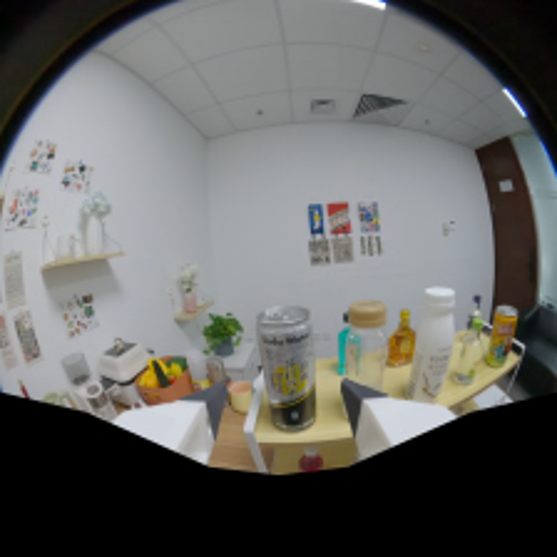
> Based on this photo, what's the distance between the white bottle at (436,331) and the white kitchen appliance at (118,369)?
86.7 cm
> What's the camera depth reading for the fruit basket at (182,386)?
63.8 cm
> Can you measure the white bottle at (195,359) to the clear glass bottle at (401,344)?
63.3 cm
